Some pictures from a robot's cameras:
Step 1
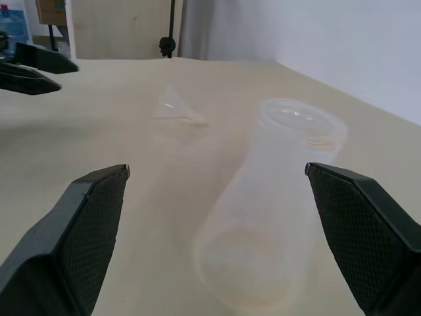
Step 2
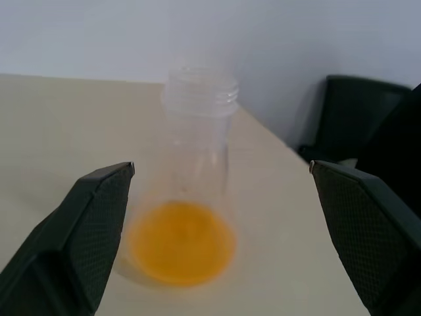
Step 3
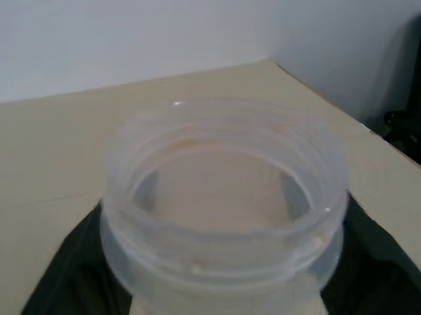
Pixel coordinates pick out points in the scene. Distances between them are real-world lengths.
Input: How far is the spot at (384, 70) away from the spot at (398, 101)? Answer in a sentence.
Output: It comes to 5.6 inches.
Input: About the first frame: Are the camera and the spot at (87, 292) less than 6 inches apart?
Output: Yes
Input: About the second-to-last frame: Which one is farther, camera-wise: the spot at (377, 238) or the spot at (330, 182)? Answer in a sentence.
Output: The spot at (330, 182), it's more distant.
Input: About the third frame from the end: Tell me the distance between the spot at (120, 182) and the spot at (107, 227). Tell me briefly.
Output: Approximately 0.7 inches.
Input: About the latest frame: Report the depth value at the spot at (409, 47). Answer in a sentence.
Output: The depth is 31.2 inches.
